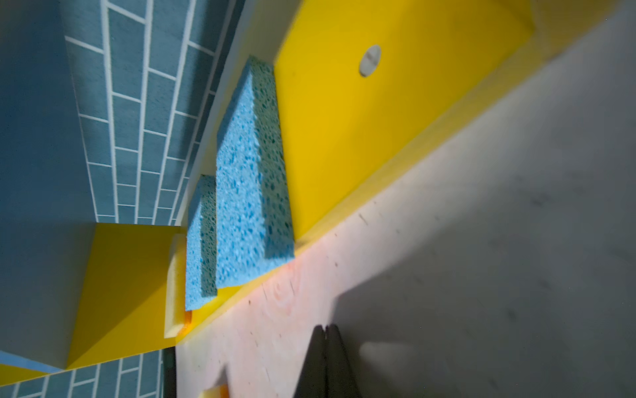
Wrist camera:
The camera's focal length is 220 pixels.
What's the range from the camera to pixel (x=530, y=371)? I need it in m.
roughly 0.050 metres
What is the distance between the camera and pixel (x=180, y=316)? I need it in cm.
roughly 27.4 centimetres
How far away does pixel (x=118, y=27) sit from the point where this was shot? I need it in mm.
roughly 285 millimetres
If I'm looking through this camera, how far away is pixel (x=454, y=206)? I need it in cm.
roughly 6.6 centimetres
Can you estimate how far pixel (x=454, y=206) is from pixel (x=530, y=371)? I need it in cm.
roughly 3.9 centimetres
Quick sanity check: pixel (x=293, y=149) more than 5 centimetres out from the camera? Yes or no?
yes
